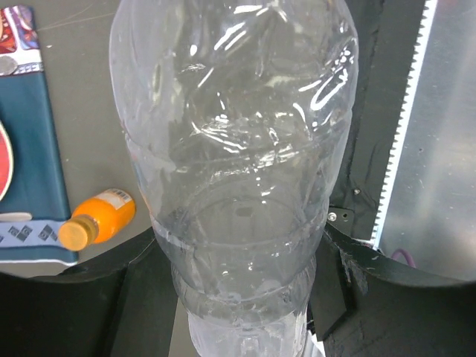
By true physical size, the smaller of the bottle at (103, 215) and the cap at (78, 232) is the cap.
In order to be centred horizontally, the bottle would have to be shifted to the right.
